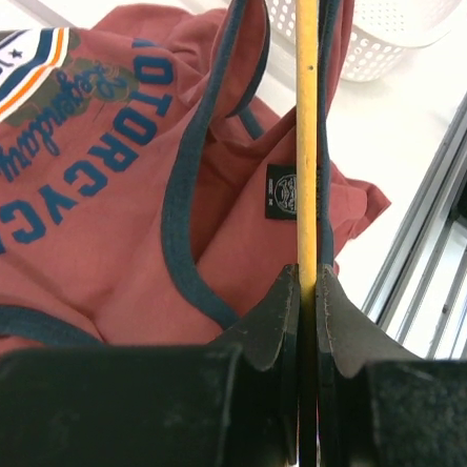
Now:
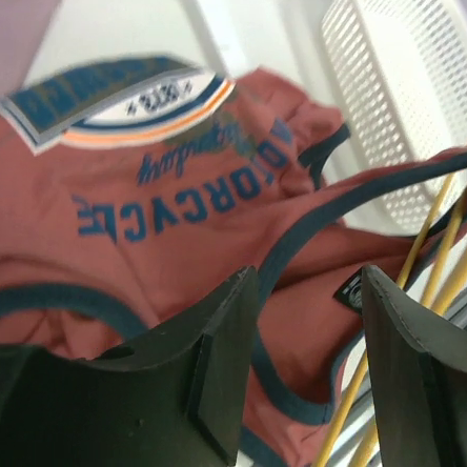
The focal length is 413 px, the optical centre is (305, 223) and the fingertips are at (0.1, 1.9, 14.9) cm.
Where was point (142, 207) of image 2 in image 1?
[28, 202]
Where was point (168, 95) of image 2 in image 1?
out of view
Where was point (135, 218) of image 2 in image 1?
[21, 216]
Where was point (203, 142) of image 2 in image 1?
[59, 105]
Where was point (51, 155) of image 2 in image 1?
out of view
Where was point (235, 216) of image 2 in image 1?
[139, 166]
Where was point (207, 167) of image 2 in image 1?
[83, 130]
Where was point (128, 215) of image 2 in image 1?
[11, 216]
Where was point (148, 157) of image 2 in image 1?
out of view
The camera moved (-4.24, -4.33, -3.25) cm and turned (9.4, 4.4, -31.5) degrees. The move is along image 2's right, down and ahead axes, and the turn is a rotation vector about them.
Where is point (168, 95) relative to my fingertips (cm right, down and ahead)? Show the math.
In image 1: out of view, so can't triangulate
Depth ≈ 29.3 cm
Right of the camera = (x − centre x) × depth / focal length = (168 − 305) × 29.3 / 413 = -9.7 cm
Down from the camera = (y − centre y) × depth / focal length = (95 − 223) × 29.3 / 413 = -9.1 cm
From the fingertips = (right, down, depth) − fingertips = (-9.7, -9.1, 29.3) − (0.1, 1.9, 14.9) = (-9.8, -11.0, 14.4) cm
Between the fingers? no
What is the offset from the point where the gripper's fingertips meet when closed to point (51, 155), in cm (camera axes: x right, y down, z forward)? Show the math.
In image 1: out of view, so can't triangulate
Depth ≈ 24.3 cm
Right of the camera ≈ -15.2 cm
Down from the camera ≈ -4.1 cm
From the fingertips = (right, down, depth) − fingertips = (-15.2, -4.1, 24.3) − (0.1, 1.9, 14.9) = (-15.3, -6.0, 9.4) cm
Between the fingers? no
